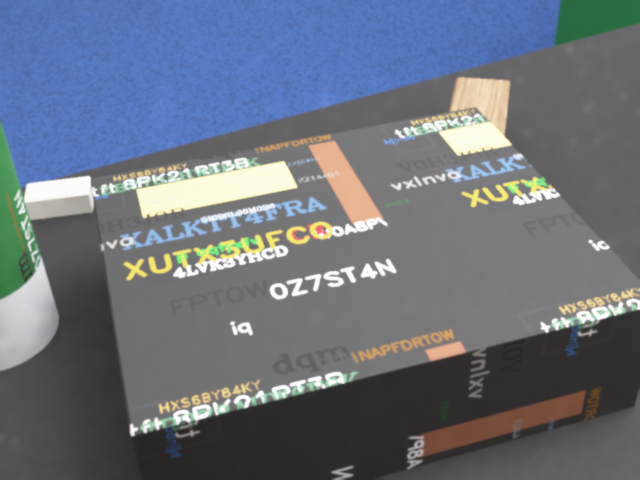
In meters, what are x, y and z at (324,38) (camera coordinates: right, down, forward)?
(0.014, -0.649, 2.769)

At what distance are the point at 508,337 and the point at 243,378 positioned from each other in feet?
0.331

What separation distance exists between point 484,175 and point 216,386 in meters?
0.177

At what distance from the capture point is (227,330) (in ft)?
1.098

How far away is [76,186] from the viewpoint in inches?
19.93

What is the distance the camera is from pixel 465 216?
388 mm

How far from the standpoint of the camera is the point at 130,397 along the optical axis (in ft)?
1.012

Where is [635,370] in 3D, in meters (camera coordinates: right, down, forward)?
(0.132, 0.054, 0.359)

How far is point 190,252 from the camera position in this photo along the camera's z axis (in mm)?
375

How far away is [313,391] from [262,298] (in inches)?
2.14

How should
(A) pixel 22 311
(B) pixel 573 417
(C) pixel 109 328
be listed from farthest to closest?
(C) pixel 109 328
(A) pixel 22 311
(B) pixel 573 417

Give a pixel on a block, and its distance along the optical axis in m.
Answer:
(59, 198), 0.500 m

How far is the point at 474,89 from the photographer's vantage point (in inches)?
21.07

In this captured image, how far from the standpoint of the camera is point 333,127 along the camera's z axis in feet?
1.903

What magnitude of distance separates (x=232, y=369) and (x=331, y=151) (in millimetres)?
157

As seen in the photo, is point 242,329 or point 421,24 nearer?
point 242,329

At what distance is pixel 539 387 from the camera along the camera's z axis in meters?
0.347

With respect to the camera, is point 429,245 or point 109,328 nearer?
point 429,245
